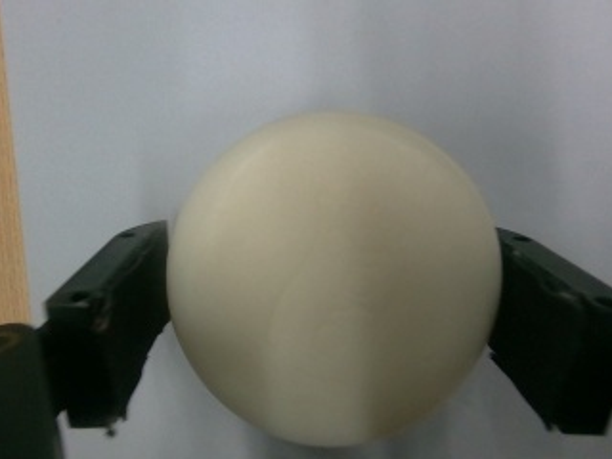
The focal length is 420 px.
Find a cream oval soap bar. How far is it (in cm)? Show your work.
Pixel: (335, 255)
Opposite edges: (215, 395), (450, 160)
Size in the image = √((450 − 215)² + (395 − 160)²) = 332 px
Real size ≈ 5.6 cm
Depth = focal length × real size ÷ size in the image = 420 × 5.6 ÷ 332 = 7.1 cm
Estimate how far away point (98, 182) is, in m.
0.113
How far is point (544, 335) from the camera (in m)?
0.068
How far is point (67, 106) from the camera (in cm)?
11.1
